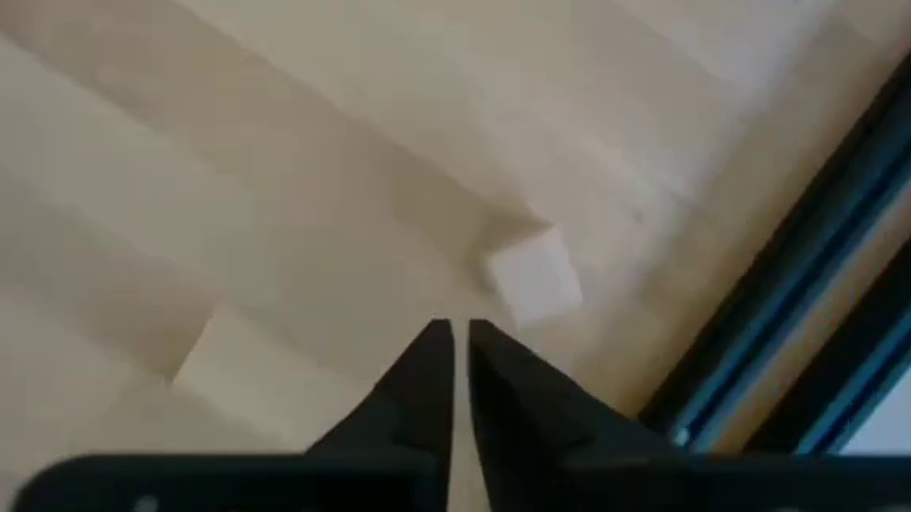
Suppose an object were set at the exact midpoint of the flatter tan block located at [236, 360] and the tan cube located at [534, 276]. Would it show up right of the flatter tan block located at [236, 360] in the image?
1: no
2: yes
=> 2
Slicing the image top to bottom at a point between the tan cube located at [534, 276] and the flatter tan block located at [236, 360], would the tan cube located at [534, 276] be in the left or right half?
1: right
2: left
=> 1
